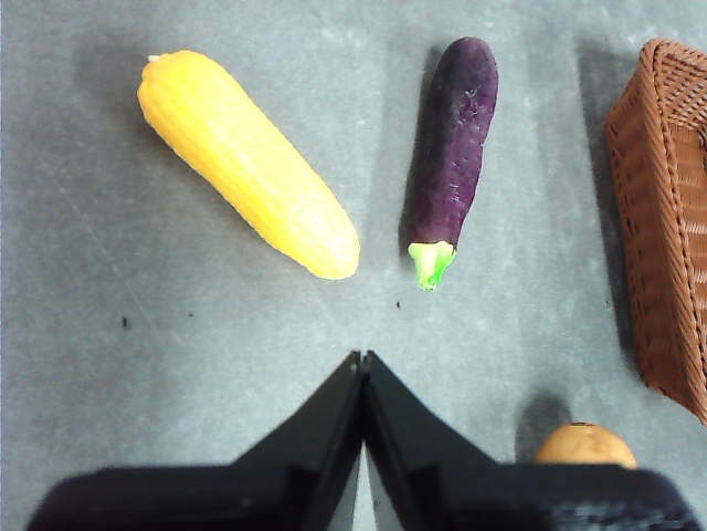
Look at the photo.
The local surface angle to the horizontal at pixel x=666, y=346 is 61°.
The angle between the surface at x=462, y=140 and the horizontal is 8°.
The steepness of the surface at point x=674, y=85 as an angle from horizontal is 58°.
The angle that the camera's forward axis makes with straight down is 30°.
